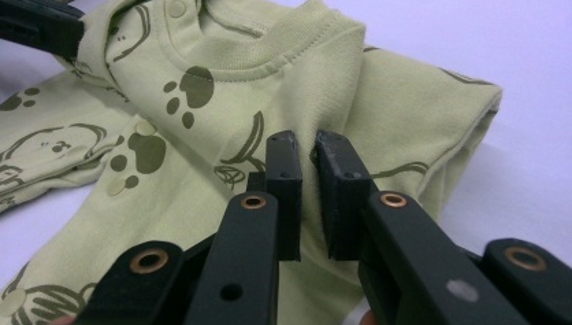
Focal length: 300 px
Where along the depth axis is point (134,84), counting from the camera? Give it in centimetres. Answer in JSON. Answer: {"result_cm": 15.6}
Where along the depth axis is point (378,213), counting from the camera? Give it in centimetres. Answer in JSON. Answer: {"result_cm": 7.1}
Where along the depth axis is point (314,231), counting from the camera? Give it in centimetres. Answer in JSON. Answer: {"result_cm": 9.2}
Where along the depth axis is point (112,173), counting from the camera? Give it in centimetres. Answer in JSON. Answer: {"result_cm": 14.2}
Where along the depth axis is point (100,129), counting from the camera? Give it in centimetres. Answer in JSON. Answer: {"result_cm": 16.9}
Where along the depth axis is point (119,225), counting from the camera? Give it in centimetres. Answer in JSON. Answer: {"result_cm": 12.1}
